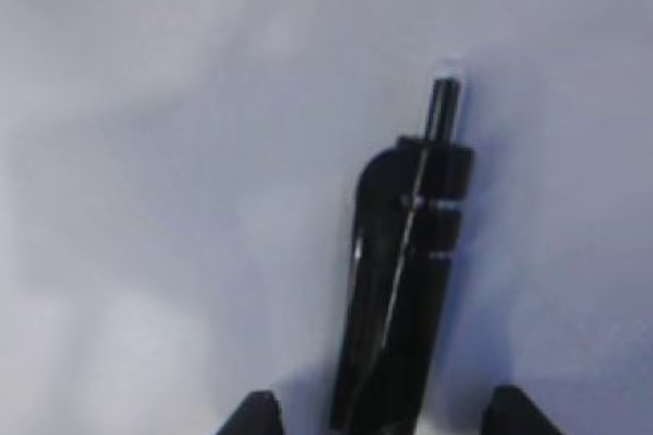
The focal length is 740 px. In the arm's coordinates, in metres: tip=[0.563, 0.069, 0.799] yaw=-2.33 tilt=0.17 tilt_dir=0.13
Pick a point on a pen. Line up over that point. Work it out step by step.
Pen: pixel (396, 315)
Where the gripper would land: (376, 410)
Error right in the picture ≈ 0.003 m
Error up in the picture ≈ 0.020 m
Picture right, in the arm's axes = (cos(yaw), sin(yaw)) = (cos(-2.33), sin(-2.33)) = (-0.688, -0.725)
Picture up, in the arm's axes = (-sin(yaw), cos(yaw)) = (0.725, -0.688)
Move = error right × picture right + error up × picture up = 0.003 × (-0.688, -0.725) + 0.020 × (0.725, -0.688) = (0.012, -0.016) m
Goal = tip + move = (0.563, 0.069) + (0.012, -0.016) = (0.575, 0.053) m
Length of the move = √(0.012² + (-0.016)²) = 0.02000 m
Lined up before the move (within 0.02 m)? 0.02000 ≥ 0.02, so no
